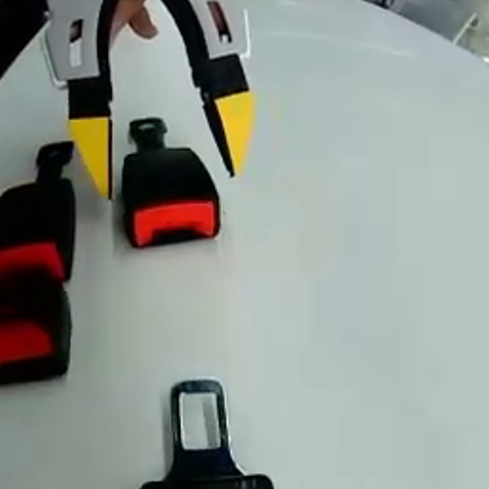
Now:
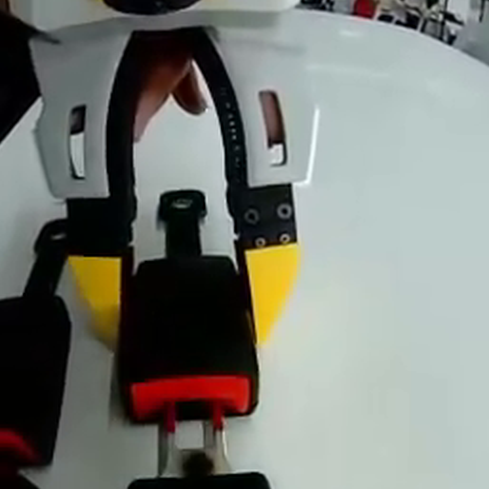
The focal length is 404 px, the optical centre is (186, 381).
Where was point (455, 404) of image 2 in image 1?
[367, 245]
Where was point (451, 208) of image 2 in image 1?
[366, 130]
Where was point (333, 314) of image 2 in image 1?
[267, 192]
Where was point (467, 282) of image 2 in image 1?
[376, 176]
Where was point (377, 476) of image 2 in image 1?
[309, 282]
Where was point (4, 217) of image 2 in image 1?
[2, 151]
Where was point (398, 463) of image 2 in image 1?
[324, 275]
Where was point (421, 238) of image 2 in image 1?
[338, 148]
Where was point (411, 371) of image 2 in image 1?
[329, 224]
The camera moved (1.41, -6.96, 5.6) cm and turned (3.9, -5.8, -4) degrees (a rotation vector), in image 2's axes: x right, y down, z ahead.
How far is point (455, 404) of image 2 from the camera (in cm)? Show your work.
Match in image 1: (367, 245)
Lens distortion: too large to triangulate
Depth: about 15.3 cm
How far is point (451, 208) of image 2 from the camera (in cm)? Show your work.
Match in image 1: (366, 130)
Lens distortion: too large to triangulate
Depth: about 22.7 cm
